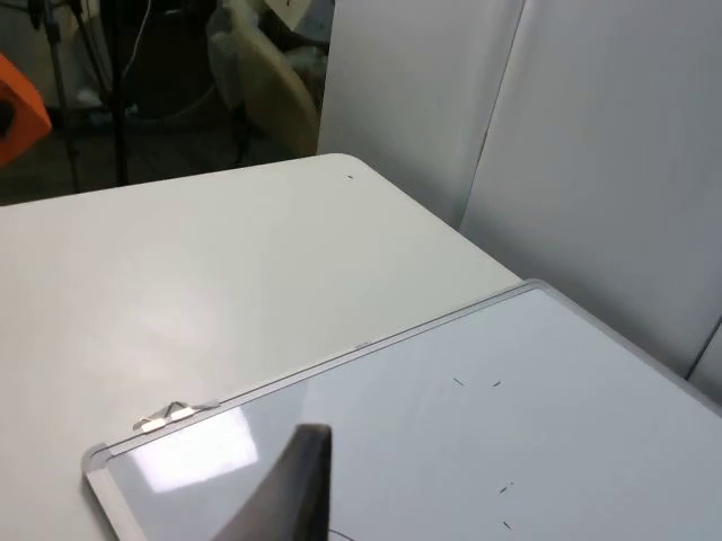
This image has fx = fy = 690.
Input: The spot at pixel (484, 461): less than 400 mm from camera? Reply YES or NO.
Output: NO
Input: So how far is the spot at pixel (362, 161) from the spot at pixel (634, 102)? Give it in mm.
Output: 468 mm
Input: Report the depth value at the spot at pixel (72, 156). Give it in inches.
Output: 87.1 in
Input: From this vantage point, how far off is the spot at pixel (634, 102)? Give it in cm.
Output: 78.4 cm
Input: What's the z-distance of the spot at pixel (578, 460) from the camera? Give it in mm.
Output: 657 mm
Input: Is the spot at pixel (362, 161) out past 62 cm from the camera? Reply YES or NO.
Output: YES
